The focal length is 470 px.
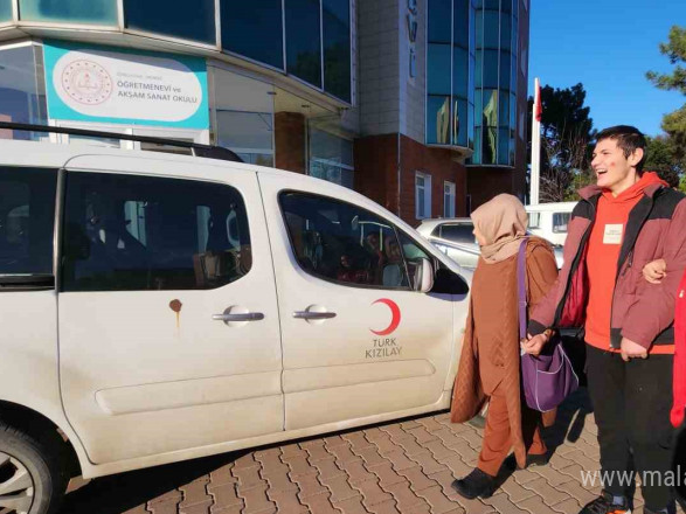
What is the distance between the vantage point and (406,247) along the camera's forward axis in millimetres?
3167

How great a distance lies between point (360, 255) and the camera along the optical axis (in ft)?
10.1

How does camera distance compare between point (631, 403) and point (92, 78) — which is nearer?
point (631, 403)

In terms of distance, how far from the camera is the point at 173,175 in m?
2.52

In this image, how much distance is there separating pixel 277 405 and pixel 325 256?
895 mm

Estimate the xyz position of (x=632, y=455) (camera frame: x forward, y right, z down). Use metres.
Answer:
(2.22, 1.43, 0.98)

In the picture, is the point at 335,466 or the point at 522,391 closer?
the point at 522,391

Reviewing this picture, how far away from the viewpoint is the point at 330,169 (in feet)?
45.7

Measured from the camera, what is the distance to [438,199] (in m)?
17.3

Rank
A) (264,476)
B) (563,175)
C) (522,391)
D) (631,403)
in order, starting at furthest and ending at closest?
(563,175)
(264,476)
(522,391)
(631,403)

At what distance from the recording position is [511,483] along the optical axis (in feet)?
9.03

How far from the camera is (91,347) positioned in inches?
87.6

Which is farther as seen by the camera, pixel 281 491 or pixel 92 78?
pixel 92 78

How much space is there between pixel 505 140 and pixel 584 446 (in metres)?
19.1

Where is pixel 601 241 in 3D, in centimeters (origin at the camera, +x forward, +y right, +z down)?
(219, 125, -8)

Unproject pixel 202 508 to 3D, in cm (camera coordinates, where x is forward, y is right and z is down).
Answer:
(262, -75, 137)

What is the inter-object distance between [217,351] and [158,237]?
0.65 m

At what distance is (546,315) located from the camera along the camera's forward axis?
7.33 ft

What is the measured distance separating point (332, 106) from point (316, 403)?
383 inches

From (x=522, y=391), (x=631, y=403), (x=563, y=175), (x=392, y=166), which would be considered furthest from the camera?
(x=563, y=175)

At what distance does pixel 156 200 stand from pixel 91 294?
56 cm

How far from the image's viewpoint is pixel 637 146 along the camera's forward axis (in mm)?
2109

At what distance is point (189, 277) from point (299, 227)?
690mm
